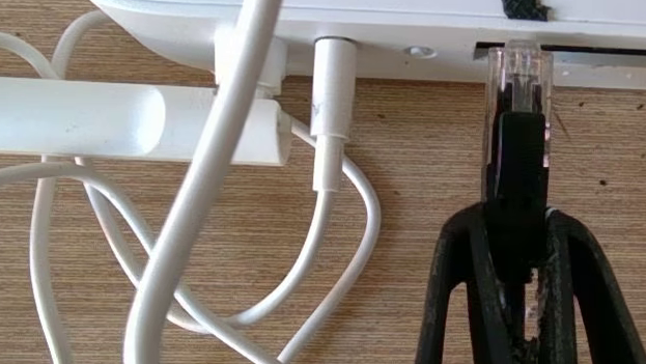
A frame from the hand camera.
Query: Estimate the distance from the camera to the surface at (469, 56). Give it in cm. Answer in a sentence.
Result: From the viewpoint of this photo, the surface at (469, 56) is 15.0 centimetres away.
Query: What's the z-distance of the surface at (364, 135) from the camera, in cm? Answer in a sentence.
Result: The surface at (364, 135) appears at a camera distance of 17.3 centimetres.
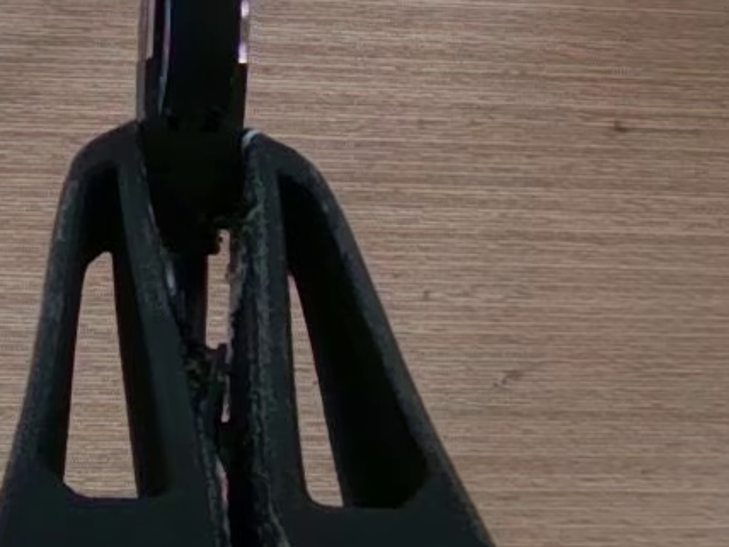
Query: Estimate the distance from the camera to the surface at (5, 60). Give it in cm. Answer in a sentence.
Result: From the viewpoint of this photo, the surface at (5, 60) is 17.3 centimetres away.
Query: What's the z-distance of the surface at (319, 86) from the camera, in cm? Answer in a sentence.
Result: The surface at (319, 86) appears at a camera distance of 18.9 centimetres.
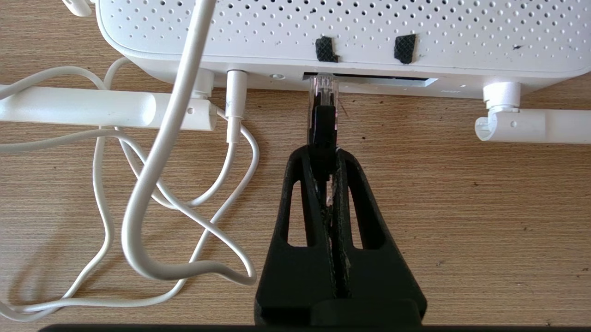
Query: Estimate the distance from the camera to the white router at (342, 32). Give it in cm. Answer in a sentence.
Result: From the viewpoint of this photo, the white router at (342, 32) is 12.2 centimetres away.
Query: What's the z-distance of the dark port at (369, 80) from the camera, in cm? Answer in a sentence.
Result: The dark port at (369, 80) appears at a camera distance of 14.2 centimetres.
